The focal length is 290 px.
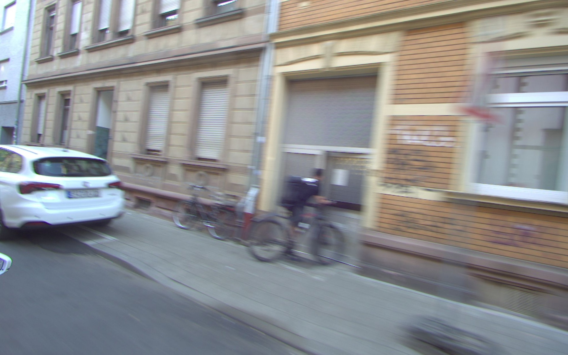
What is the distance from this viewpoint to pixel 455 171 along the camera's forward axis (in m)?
4.39

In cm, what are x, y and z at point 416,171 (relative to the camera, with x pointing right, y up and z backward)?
(209, 22, -465)

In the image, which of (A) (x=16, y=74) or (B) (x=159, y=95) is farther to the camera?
(A) (x=16, y=74)

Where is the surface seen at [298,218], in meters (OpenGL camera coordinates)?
(0.23, -0.57, -5.21)

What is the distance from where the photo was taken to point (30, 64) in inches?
503

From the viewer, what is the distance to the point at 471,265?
13.6ft

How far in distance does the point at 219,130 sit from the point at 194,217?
2091 mm

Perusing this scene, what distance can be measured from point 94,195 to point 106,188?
0.27m

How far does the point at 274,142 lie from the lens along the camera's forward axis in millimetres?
6084

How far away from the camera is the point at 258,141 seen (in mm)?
6166

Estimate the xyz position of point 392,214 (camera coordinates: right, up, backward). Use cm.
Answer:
(176, -45, -481)

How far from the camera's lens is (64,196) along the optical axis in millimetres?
4747

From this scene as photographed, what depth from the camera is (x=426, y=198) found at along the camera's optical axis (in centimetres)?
459

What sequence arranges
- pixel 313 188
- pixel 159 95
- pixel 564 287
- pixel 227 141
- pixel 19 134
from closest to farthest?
1. pixel 564 287
2. pixel 313 188
3. pixel 227 141
4. pixel 159 95
5. pixel 19 134

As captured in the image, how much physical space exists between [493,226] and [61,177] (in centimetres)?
660

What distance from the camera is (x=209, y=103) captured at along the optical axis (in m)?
7.30

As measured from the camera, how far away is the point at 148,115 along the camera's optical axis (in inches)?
334

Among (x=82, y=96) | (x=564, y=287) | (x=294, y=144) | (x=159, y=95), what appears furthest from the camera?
(x=82, y=96)

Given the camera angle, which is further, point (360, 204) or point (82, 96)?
point (82, 96)

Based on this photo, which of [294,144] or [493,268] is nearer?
[493,268]

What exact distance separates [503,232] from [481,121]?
7.49ft

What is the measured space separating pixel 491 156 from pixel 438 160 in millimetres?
878

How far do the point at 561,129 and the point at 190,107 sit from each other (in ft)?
23.4
